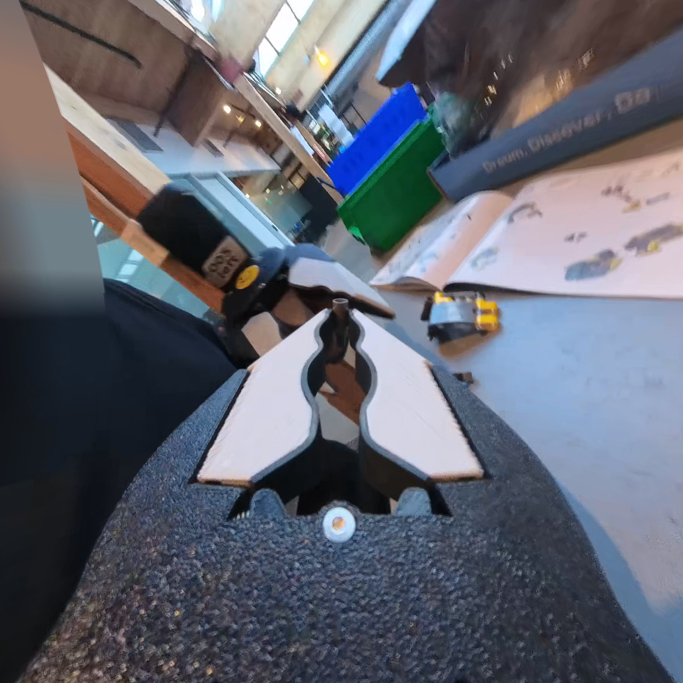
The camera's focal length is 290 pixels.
Q1. Camera-wise, the small dark pin at [340, 314] or the surface at [388, 81], which is closer?
A1. The small dark pin at [340, 314]

Q2. I need the actual distance from the small yellow-and-grey sub-assembly at [462, 314] to the small dark pin at [340, 314], not the on-screen one.
A2. 5in

Q3. distance from camera to the small yellow-and-grey sub-assembly at [462, 314]?
A3. 9in

